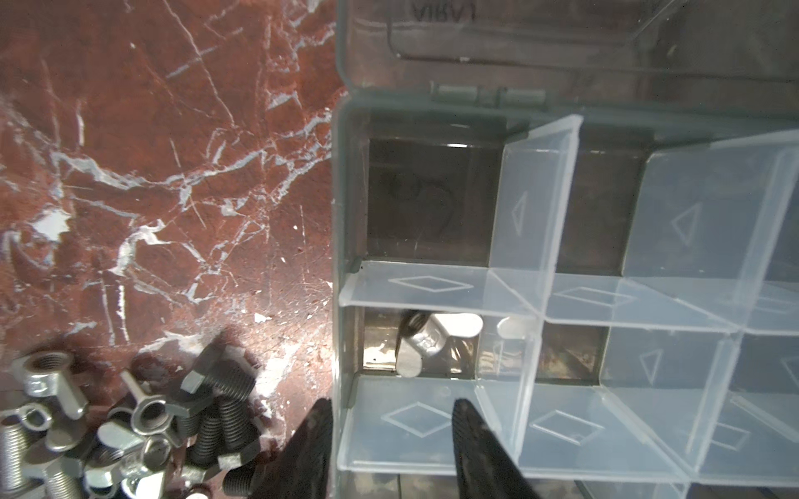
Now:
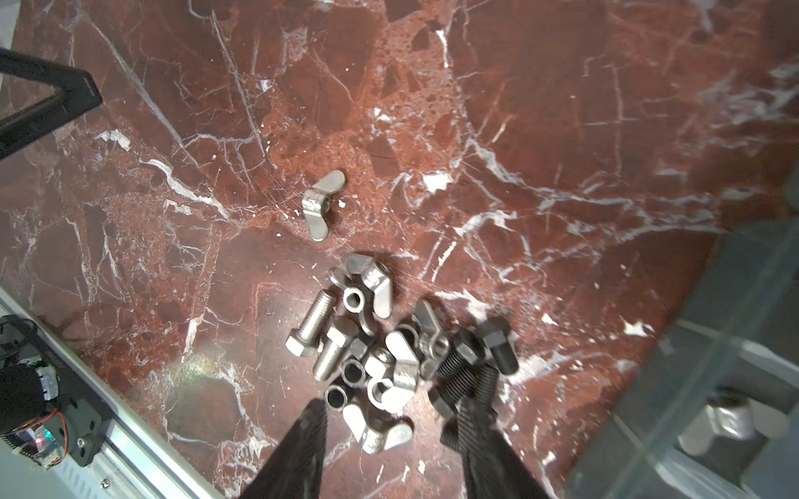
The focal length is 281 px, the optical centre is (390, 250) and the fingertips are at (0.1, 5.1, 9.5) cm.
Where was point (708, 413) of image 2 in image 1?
[406, 345]
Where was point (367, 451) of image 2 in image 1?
out of view
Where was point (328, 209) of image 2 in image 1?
out of view
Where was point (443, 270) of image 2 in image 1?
[130, 322]
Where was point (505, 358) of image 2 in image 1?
[227, 384]
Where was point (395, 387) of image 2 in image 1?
[140, 479]
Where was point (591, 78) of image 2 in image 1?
[139, 11]
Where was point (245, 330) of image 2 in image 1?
out of view
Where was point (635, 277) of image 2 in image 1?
[312, 233]
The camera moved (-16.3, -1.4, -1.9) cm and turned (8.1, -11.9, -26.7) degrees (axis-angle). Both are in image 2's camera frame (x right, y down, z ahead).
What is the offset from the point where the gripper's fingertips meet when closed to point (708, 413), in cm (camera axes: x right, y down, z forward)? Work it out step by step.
Same point in image 1: (406, 345)
Lens distortion: small
Corrected for the turn = (406, 345) rotated by (-8.1, 11.9, 26.7) degrees = (408, 403)
Shift in x = 408 - 708 = -300 px
Pixels from centre = 408 - 390 = 18 px
Depth = (focal length * move right - pixels from centre * move ahead) / shift = (281 * (-16.3) - 18 * (-1.9)) / (-300) = (-4580.3 - (-34.2)) / (-300) = -4546.1 / (-300) = 15.2 cm
Right of the camera: about 17.3 cm
Down from the camera: about 8.2 cm
From the fingertips = (right, down, depth) - fingertips = (17.3, 8.2, 15.2) - (0.1, 5.1, 9.5) = (17.2, 3.1, 5.7) cm
Between the fingers? no
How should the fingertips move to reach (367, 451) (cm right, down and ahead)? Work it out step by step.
Same point in image 1: out of view, so can't triangulate
Depth by eye: about 21.2 cm
Right of the camera: about -1.7 cm
Down from the camera: about 14.1 cm
From the fingertips = (right, down, depth) - fingertips = (-1.7, 14.1, 21.2) - (0.1, 5.1, 9.5) = (-1.8, 9.0, 11.7) cm
Between the fingers? no
